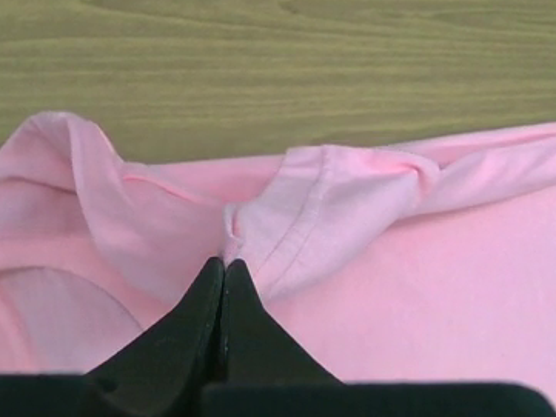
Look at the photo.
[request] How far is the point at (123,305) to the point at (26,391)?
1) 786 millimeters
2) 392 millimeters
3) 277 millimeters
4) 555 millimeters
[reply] 3)
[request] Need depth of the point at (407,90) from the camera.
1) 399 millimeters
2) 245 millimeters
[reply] 1)
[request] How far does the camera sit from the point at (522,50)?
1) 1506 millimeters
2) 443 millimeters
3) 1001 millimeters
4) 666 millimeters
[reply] 2)
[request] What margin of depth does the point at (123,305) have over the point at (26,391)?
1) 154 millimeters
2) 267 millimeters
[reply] 2)
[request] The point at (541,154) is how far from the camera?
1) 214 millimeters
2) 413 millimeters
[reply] 2)
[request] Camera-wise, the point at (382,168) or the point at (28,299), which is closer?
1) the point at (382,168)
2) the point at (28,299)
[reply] 2)
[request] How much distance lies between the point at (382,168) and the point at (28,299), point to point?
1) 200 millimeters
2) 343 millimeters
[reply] 1)
